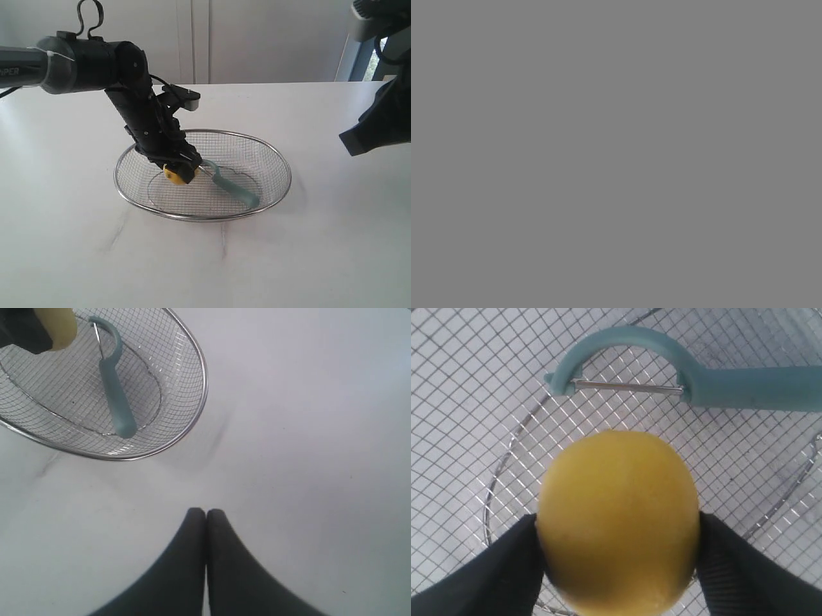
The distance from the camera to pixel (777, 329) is 18 cm.
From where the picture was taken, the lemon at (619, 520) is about 10 cm away.
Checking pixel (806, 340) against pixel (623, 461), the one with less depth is pixel (623, 461).
